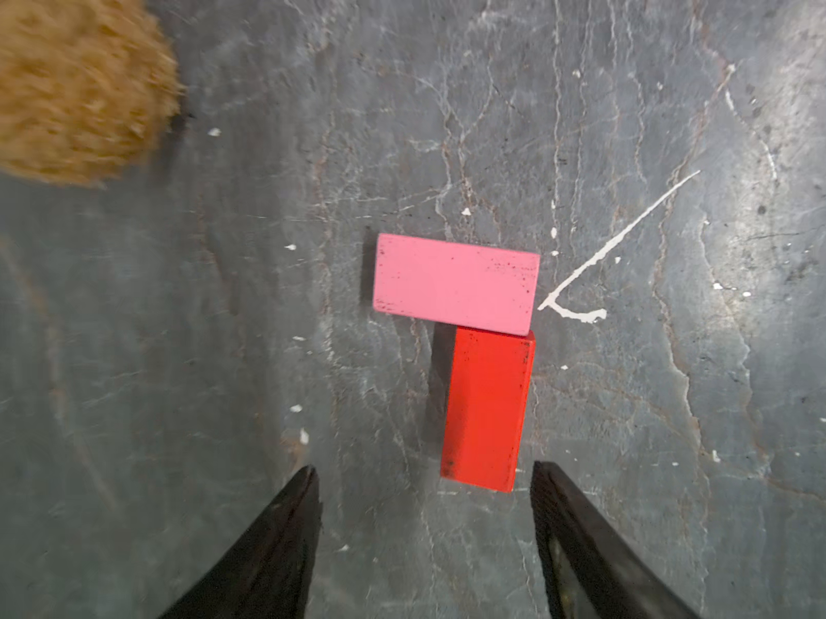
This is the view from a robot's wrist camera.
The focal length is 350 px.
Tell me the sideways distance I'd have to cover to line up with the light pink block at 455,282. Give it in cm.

right by 1.0 cm

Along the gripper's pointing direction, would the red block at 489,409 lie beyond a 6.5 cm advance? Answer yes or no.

no

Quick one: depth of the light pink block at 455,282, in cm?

12.8 cm

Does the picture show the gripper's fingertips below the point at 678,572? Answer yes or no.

no

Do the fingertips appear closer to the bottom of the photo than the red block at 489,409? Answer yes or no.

yes

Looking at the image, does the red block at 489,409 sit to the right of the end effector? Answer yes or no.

yes

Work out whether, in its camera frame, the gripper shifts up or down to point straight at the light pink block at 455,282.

up

